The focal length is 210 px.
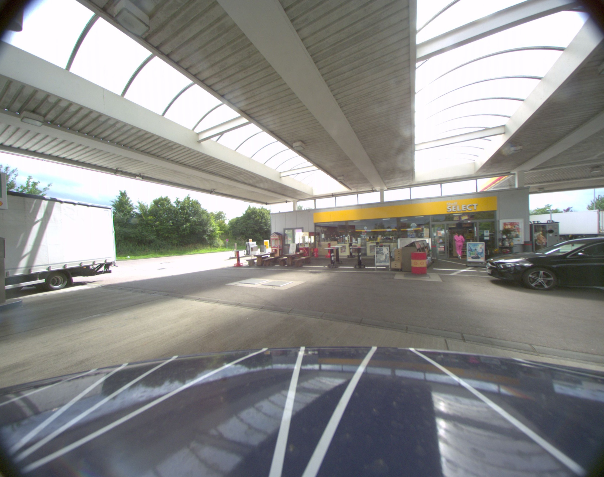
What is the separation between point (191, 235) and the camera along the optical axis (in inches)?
1272

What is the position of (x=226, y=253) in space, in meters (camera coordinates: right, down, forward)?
(-10.79, 1.75, 29.90)

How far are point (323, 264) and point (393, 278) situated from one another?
19.7ft

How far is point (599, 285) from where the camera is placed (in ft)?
17.7

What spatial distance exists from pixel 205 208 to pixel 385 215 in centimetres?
2915

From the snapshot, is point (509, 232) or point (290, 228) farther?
point (290, 228)

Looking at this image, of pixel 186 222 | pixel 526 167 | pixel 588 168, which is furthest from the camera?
pixel 186 222

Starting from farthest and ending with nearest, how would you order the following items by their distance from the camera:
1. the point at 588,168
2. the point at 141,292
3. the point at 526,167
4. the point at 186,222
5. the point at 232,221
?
the point at 232,221 > the point at 186,222 > the point at 588,168 > the point at 526,167 > the point at 141,292

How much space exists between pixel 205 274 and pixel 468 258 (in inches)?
548

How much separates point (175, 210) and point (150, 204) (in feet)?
11.2

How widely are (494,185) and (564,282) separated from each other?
1182cm

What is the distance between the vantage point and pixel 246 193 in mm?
14639

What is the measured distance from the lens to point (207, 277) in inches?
434

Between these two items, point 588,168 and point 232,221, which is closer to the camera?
point 588,168

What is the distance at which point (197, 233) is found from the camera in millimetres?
33946

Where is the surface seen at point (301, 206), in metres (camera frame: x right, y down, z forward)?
(-0.47, -10.85, 65.95)

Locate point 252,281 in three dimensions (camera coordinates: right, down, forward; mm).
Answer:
(-2216, 1784, 9376)

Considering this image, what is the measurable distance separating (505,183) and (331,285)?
15.0 meters

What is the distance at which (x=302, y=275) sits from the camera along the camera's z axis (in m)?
10.7

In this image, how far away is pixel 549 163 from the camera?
33.8ft

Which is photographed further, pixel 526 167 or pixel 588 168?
pixel 588 168

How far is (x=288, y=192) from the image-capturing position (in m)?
15.1

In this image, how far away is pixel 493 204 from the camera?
12062 millimetres
